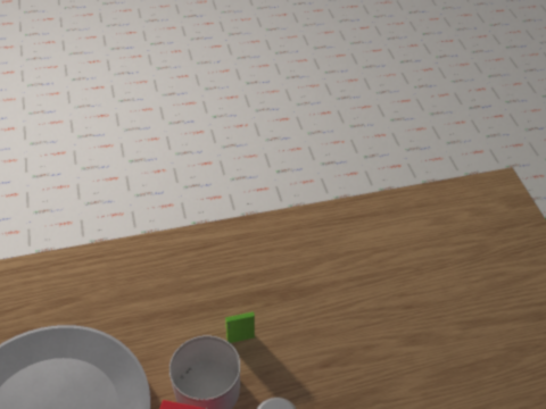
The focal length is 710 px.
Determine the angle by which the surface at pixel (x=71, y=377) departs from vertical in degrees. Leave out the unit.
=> 90
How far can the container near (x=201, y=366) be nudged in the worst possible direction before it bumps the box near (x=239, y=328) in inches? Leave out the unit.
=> 1.2
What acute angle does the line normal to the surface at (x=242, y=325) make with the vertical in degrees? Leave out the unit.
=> 90
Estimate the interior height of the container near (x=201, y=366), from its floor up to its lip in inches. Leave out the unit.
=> 2.6
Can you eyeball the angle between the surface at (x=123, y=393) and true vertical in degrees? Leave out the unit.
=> 69
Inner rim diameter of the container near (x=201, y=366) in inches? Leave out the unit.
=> 3.6
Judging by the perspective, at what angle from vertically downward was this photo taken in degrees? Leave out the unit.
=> 41
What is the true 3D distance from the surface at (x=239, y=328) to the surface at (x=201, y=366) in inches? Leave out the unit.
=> 3.0
